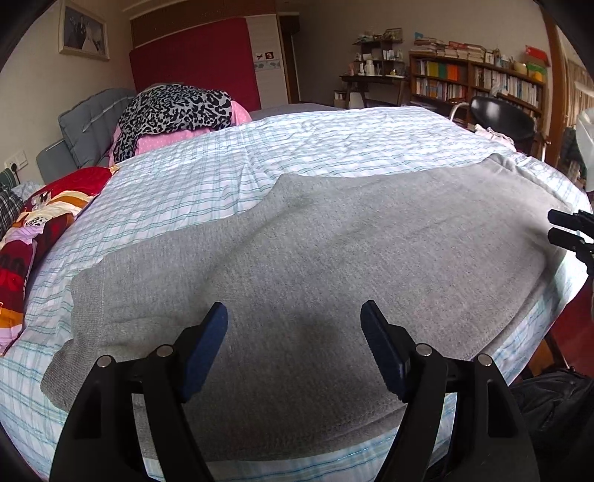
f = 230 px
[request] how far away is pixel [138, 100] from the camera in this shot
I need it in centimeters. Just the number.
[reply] 98.8
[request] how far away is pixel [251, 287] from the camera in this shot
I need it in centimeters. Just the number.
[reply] 16.4
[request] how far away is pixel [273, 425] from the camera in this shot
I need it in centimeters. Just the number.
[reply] 9.2
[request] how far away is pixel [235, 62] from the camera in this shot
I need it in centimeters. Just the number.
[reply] 250.4
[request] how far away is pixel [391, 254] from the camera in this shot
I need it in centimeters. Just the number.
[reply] 18.0
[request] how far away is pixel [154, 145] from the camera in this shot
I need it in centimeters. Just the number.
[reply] 84.6
